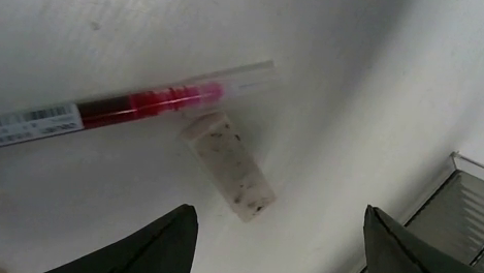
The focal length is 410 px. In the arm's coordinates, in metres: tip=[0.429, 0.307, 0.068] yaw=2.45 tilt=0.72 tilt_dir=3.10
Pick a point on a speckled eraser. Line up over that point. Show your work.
Speckled eraser: pixel (212, 138)
Spot straight below the gripper: (230, 172)
Offset right in the picture ≈ -0.007 m
Offset up in the picture ≈ 0.018 m
Picture right, in the arm's axes = (cos(yaw), sin(yaw)) = (cos(2.45), sin(2.45)) = (-0.770, 0.638)
Picture up, in the arm's axes = (-sin(yaw), cos(yaw)) = (-0.638, -0.770)
Move = offset right × picture right + offset up × picture up = -0.007 × (-0.770, 0.638) + 0.018 × (-0.638, -0.770) = (-0.006, -0.018) m
New position = tip + move = (0.429, 0.307) + (-0.006, -0.018) = (0.423, 0.289) m
Distance to move = √((-0.006)² + (-0.018)²) = 0.019 m
Lined up already (within 0.02 m)? 0.019 < 0.02, so yes
